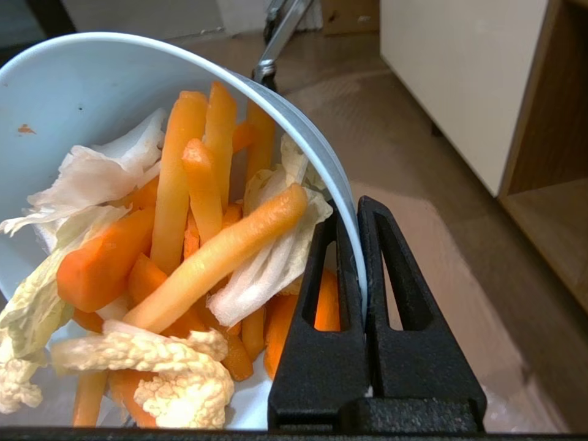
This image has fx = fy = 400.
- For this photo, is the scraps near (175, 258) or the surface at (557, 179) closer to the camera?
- The scraps near (175, 258).
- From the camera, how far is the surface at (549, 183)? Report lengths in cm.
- The depth is 56.5 cm.
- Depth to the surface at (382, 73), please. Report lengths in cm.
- 132.9 cm from the camera.
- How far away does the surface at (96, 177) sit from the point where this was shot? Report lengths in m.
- 0.159 m or so.
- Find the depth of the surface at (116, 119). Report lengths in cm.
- Roughly 18.6 cm from the viewpoint.
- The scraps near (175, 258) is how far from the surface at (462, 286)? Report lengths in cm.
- Straight line: 61.0 cm.
